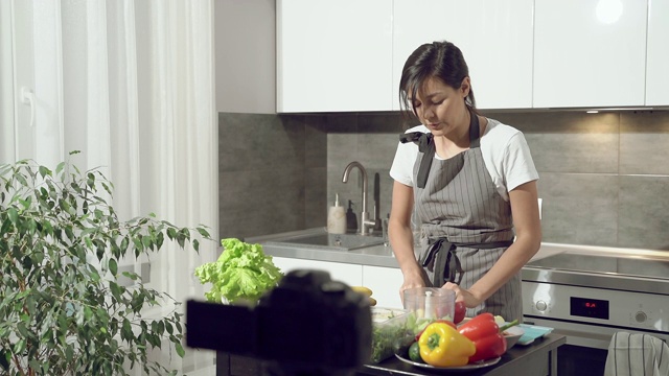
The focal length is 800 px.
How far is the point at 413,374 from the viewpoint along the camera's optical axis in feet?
4.88

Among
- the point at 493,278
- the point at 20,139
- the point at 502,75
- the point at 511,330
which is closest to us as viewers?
the point at 511,330

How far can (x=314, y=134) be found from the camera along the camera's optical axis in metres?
4.09

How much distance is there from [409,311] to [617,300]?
53.9 inches

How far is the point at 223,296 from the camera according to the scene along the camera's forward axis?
6.14 feet

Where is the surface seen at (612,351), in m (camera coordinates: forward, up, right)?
(2.58, -0.53, 0.89)

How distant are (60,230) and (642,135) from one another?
2.32 metres

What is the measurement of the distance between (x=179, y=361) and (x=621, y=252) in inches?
74.0

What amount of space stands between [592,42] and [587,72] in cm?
11

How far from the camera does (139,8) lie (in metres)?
3.11

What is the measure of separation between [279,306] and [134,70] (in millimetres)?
2889

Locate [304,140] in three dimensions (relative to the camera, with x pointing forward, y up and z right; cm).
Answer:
(405, 24, -15)

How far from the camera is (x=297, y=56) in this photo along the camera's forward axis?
12.3 feet

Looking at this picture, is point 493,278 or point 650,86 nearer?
point 493,278

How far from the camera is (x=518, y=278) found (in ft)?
7.64

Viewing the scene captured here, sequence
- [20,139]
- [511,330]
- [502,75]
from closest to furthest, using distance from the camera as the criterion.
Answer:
[511,330] < [20,139] < [502,75]

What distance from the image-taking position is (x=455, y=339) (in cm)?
146

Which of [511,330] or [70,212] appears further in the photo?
[70,212]

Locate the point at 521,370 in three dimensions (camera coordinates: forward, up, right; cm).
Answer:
(162, -37, 38)

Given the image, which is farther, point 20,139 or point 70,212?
point 20,139

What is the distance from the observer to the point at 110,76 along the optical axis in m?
3.01

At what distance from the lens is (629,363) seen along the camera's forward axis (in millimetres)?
2531

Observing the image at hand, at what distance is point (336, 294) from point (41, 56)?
267cm
